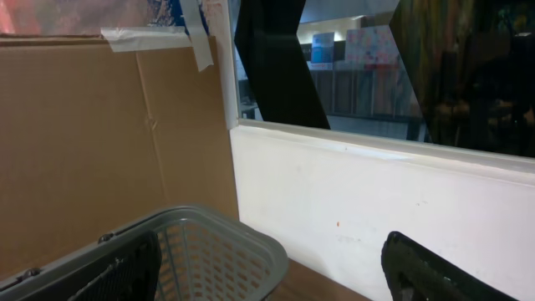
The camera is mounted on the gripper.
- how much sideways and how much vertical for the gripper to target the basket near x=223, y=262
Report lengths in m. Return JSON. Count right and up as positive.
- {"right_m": -0.082, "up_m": -0.323}
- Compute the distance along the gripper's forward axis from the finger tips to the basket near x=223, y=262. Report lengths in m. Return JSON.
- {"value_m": 0.280}
